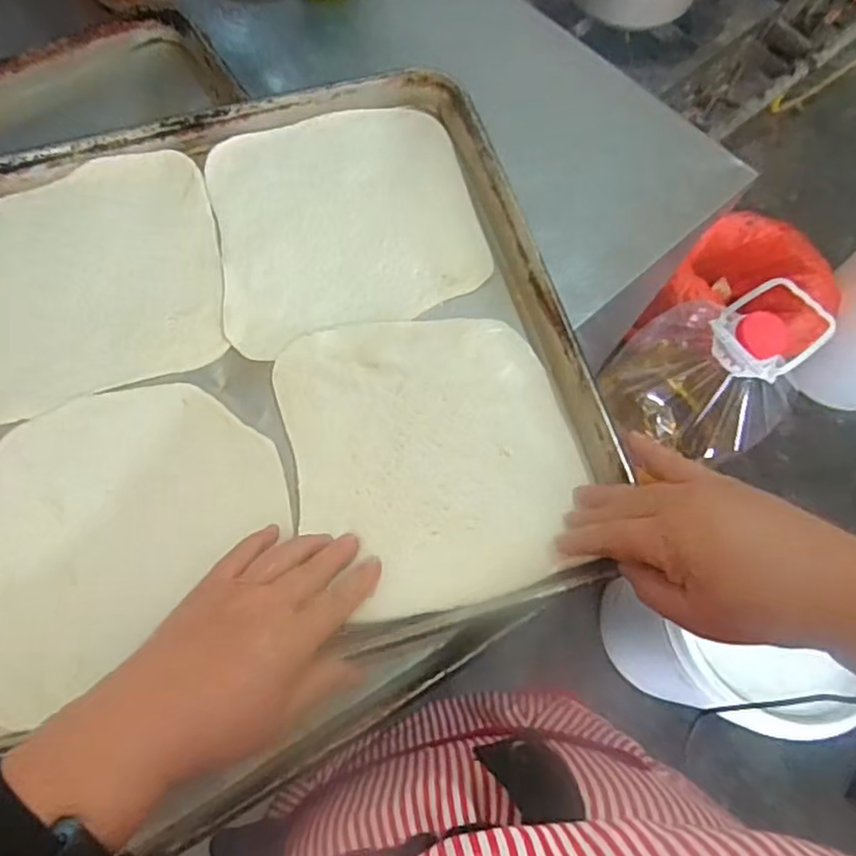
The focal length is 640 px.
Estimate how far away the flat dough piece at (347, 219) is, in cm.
47.5
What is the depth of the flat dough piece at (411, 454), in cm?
41.7
